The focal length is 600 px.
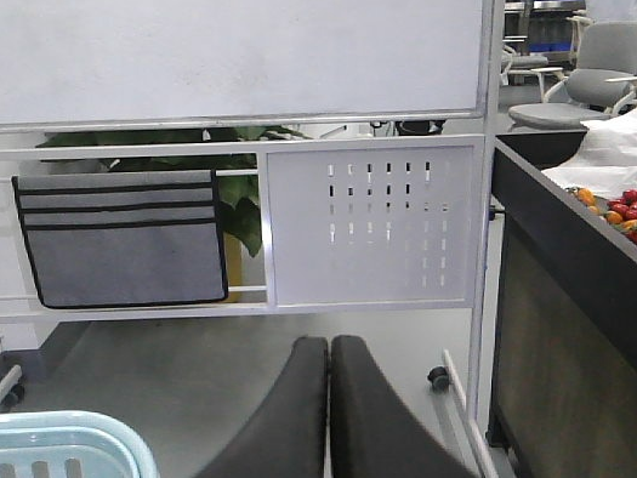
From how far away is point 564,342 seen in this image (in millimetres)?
980

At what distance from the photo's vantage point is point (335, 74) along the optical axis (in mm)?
1124

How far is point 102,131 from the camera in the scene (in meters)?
1.244

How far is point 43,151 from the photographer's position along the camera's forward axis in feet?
3.828

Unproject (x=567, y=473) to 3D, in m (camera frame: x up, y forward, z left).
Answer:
(-0.390, 1.003, -0.412)

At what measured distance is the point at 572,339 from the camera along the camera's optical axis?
95.3cm

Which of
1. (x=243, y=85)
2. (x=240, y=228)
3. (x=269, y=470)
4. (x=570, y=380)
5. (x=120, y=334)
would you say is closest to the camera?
(x=269, y=470)

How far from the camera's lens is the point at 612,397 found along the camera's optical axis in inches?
32.98

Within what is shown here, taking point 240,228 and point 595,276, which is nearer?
point 595,276

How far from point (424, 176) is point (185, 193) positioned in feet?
1.563

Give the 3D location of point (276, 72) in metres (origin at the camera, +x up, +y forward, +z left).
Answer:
(0.313, 1.123, 0.080)

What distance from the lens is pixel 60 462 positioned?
319 mm

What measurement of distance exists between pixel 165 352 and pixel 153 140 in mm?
858

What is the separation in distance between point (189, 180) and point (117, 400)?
807 millimetres

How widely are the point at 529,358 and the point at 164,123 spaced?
2.720 ft

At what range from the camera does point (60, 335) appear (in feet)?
6.139

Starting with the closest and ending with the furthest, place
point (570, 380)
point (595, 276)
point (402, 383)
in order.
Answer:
1. point (595, 276)
2. point (570, 380)
3. point (402, 383)

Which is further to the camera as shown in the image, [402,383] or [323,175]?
[402,383]

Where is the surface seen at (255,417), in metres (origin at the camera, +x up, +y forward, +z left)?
(-0.026, 0.087, 0.009)

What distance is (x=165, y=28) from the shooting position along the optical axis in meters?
1.097

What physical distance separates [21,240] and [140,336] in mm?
526

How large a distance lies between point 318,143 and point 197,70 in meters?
0.263

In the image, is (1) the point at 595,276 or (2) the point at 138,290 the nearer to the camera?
(1) the point at 595,276
